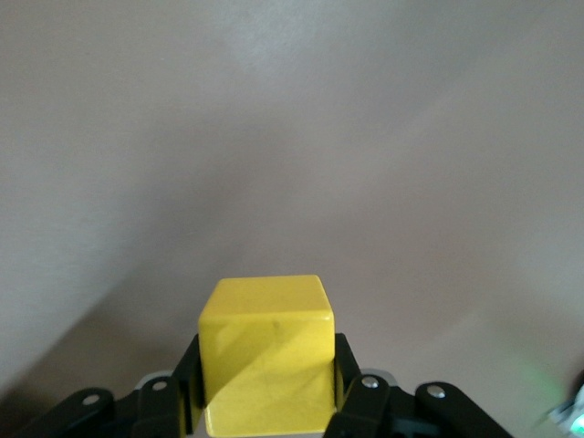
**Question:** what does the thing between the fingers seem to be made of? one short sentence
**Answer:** It looks like smooth, glossy plastic or painted material.

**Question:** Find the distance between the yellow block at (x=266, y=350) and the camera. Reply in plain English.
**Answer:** The range from the camera to the yellow block at (x=266, y=350) is 133 millimeters.

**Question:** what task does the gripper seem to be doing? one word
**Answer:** Grasping

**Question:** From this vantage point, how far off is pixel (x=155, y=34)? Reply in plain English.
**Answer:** The picture puts pixel (x=155, y=34) at a depth of 303 millimeters.

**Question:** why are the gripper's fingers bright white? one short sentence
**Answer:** They aren't white, the fingers are black.

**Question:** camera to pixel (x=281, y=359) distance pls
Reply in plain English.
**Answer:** The distance between the lens and pixel (x=281, y=359) is 134 millimeters.

